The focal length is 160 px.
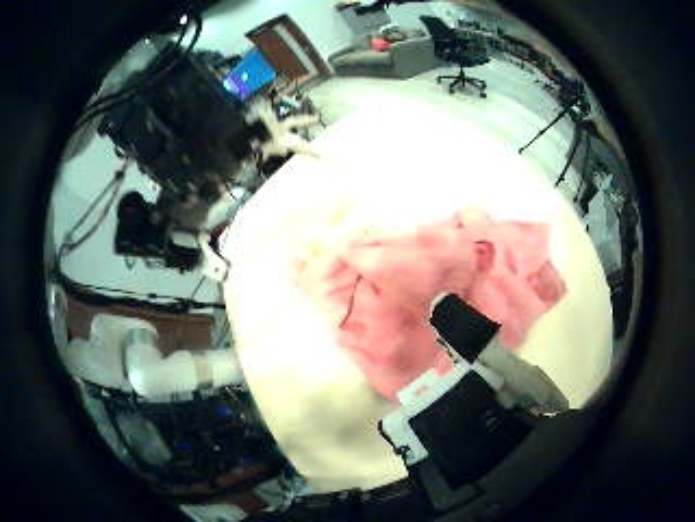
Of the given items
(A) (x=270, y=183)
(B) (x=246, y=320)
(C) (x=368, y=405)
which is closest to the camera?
(C) (x=368, y=405)

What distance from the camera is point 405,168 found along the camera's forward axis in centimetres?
26.6

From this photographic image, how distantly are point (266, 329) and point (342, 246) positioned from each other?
0.235m

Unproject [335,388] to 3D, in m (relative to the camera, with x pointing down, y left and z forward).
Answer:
(0.210, 0.011, 0.217)

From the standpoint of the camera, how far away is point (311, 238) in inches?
12.27

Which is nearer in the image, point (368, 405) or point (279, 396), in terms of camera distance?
point (368, 405)

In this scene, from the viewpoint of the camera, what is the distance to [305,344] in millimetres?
261

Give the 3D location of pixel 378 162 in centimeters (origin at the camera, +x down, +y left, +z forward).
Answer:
(-19.0, -7.3, 29.6)

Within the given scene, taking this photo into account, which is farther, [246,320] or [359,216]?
[246,320]

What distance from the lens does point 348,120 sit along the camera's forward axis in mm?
388

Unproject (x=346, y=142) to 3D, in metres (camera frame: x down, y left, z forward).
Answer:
(-0.286, -0.010, 0.357)

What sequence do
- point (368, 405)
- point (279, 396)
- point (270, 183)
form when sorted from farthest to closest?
point (270, 183), point (279, 396), point (368, 405)

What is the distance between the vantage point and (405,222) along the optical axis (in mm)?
240

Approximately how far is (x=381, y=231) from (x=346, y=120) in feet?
1.278

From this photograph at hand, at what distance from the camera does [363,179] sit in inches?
11.76

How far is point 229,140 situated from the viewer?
99mm

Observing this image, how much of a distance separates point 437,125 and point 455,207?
0.223m

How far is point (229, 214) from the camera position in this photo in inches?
36.22

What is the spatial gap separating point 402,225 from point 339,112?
241.6cm

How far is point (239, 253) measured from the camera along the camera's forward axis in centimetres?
41.6

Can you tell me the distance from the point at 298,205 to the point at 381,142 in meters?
0.234

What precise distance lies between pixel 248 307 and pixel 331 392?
0.260 meters
